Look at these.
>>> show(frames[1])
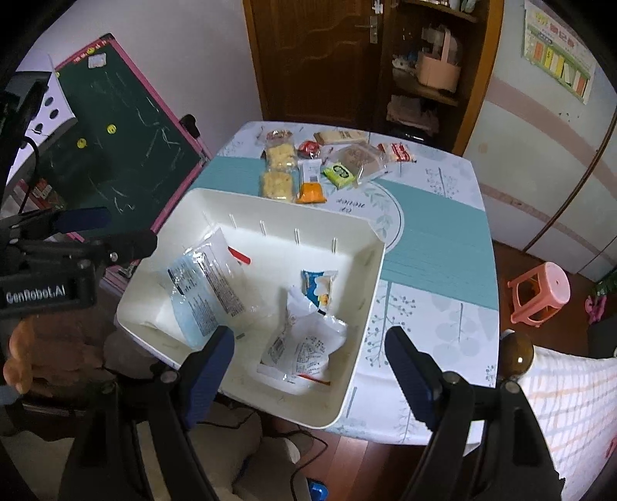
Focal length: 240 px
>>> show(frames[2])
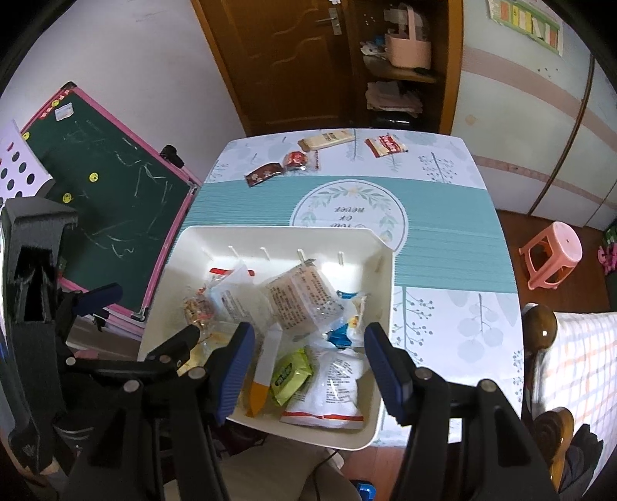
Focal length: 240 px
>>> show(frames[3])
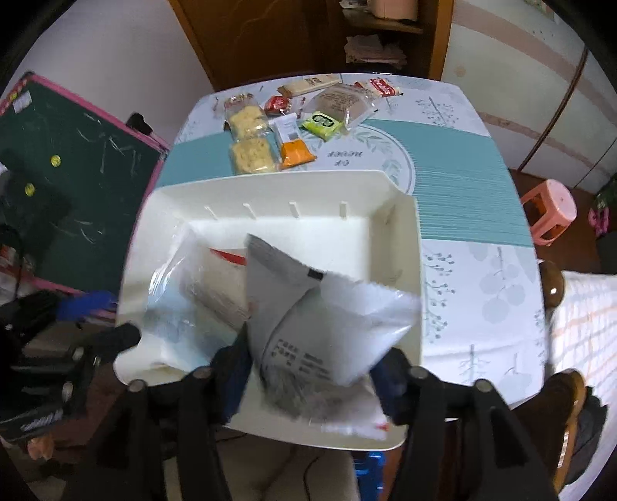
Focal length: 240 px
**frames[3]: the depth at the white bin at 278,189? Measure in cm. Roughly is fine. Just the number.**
25

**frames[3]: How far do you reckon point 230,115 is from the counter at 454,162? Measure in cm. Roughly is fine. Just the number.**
39

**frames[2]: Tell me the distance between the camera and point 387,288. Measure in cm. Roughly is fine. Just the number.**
25

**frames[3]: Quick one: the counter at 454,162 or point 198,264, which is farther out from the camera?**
counter at 454,162

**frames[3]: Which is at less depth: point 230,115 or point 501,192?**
point 501,192

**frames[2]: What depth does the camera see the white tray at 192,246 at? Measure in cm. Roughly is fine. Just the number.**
35

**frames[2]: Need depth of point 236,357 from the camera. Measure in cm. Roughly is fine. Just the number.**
9

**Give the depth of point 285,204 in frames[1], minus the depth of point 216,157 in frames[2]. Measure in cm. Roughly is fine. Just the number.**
-99

